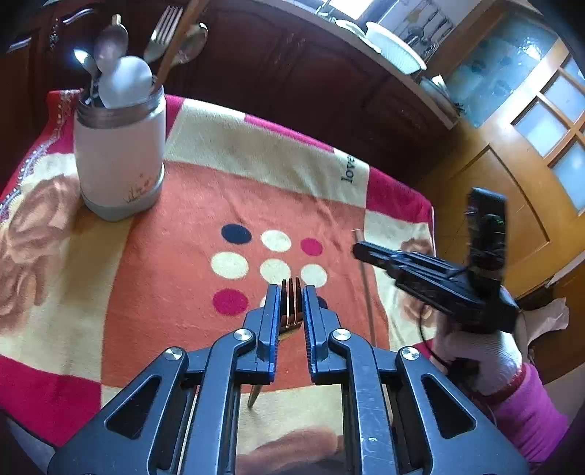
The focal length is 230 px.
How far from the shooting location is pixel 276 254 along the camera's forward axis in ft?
0.88

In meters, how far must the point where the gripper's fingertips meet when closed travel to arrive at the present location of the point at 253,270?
0.12

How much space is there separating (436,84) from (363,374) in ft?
4.11

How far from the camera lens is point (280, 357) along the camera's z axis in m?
0.20

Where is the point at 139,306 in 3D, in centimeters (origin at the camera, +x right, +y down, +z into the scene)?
(-13.5, 6.0, 16.5)

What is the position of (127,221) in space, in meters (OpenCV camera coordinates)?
(-0.172, -0.019, 0.194)

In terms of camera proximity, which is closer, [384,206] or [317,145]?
[317,145]

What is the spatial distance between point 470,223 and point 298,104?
94.2 centimetres

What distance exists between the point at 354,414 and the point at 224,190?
0.27 metres

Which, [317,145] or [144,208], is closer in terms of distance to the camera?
[144,208]

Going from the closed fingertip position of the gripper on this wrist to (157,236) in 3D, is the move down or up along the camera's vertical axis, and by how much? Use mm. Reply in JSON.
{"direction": "up", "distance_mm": 38}

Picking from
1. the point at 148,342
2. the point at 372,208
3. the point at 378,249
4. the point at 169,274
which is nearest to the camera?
the point at 148,342

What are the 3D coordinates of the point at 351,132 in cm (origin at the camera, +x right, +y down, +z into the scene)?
(30.5, -52.3, 98.6)

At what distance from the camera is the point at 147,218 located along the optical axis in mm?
208

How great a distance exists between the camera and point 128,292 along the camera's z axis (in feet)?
0.54

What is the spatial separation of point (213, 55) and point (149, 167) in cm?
82.8

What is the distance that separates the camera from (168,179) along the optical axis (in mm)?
243

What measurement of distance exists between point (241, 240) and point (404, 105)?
1025mm

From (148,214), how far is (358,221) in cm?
31.5

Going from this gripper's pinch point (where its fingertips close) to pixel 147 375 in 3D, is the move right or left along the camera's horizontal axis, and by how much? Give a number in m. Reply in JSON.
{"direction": "left", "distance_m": 0.048}

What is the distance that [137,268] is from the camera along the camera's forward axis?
0.591 ft

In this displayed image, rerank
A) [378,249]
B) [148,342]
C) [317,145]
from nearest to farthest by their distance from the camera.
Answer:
[148,342] < [378,249] < [317,145]

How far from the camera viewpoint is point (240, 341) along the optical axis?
7.6 cm

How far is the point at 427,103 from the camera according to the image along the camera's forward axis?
0.79 m

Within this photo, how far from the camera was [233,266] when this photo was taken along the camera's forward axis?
0.23m

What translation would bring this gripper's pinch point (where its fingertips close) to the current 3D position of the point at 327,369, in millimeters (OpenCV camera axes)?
(13, 11, -62)

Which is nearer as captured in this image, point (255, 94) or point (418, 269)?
point (418, 269)
